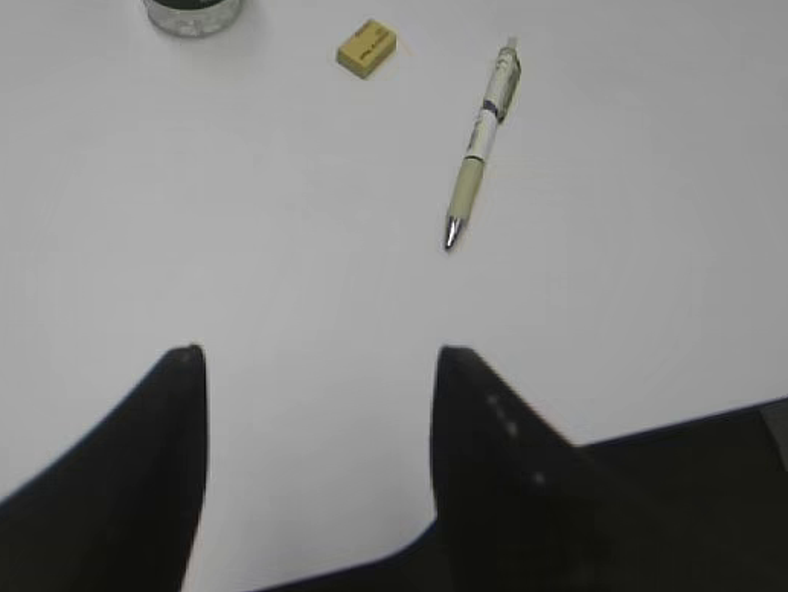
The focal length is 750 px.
Find the true width of the eraser at (366, 48). In centimeters, please. Leave out the unit. Answer: 2.3
Guess how far the eraser at (366, 48) is from the lens. In centimeters, please. Leave out the unit. Answer: 43.1
From the image, estimate how long the eraser at (366, 48) really is. In centimeters, please. Leave out the unit. Answer: 3.5
